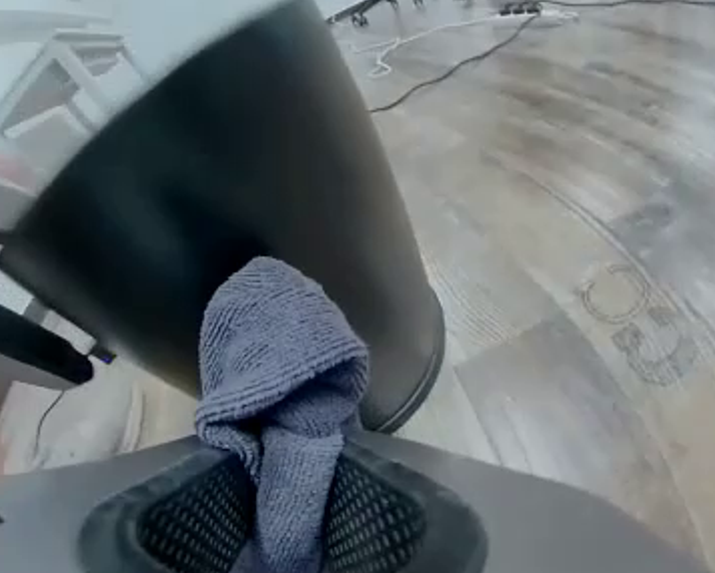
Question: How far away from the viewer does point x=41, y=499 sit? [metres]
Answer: 0.028 m

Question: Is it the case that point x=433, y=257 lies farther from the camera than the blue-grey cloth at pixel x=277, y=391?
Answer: yes

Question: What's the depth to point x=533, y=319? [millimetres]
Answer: 246 mm

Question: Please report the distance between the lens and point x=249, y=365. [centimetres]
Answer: 6.6 cm

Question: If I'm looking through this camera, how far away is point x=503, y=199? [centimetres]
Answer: 33.5 cm

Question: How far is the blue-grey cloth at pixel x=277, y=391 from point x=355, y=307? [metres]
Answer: 0.073 m

